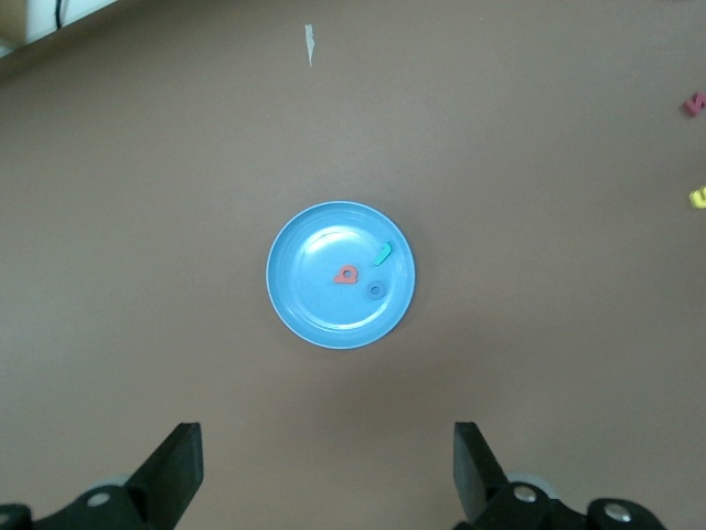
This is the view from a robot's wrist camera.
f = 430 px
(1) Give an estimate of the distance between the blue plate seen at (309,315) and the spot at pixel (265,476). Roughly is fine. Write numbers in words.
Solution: Ten inches.
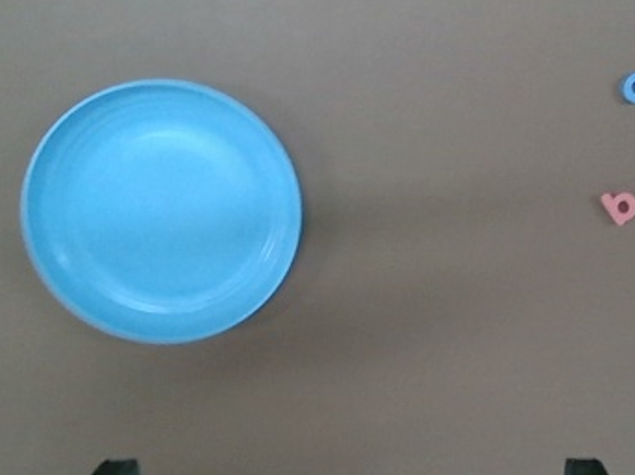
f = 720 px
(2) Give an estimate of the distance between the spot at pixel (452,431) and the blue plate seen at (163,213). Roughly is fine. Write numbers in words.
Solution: Twelve inches.
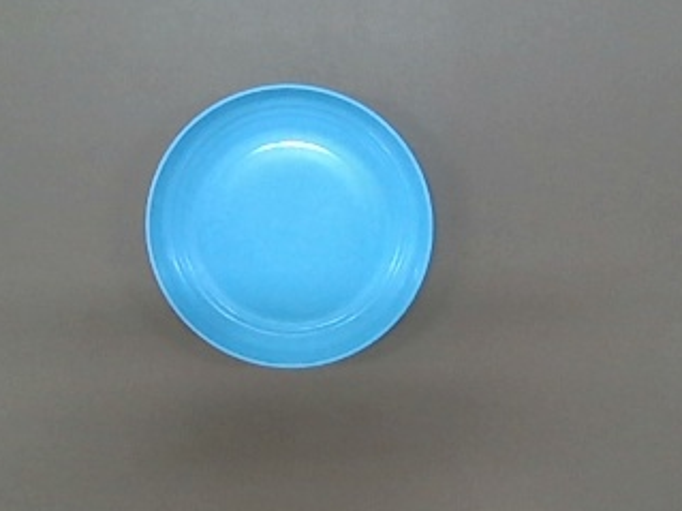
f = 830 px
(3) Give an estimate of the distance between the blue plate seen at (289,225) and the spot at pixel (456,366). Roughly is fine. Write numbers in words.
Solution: Six inches.
